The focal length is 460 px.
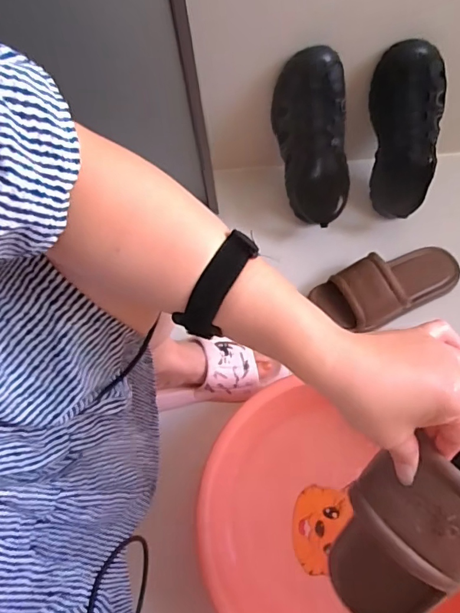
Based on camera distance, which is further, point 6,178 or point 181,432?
point 181,432

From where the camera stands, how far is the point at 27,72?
24.3cm

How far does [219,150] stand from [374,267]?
418 millimetres

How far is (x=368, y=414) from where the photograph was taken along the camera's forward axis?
0.296 meters

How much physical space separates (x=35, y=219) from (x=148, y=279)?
7.6 cm

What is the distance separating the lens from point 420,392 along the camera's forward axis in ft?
0.967

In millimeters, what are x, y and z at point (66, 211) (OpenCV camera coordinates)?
(-96, -56, 270)

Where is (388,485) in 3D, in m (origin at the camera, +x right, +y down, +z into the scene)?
(0.122, 0.138, 0.354)

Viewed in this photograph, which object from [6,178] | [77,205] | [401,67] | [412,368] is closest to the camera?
[6,178]

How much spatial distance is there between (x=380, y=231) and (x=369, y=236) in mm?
25

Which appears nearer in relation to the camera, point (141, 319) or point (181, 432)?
point (141, 319)

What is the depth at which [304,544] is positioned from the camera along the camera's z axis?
665 mm

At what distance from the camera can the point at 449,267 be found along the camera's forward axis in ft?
2.690

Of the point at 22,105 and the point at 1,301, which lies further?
the point at 1,301

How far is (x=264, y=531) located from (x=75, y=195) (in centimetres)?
58.2

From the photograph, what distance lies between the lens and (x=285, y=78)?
0.751m

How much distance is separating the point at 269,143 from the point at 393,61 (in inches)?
11.49

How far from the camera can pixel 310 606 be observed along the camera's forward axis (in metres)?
0.622

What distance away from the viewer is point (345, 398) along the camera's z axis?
0.965 feet

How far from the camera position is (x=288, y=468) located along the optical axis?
69.9 centimetres

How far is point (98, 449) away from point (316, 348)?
0.362m

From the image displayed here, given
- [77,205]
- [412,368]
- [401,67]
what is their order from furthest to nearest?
[401,67]
[412,368]
[77,205]

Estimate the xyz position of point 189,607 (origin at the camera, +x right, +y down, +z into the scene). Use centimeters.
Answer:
(-6.0, 44.3, 67.9)
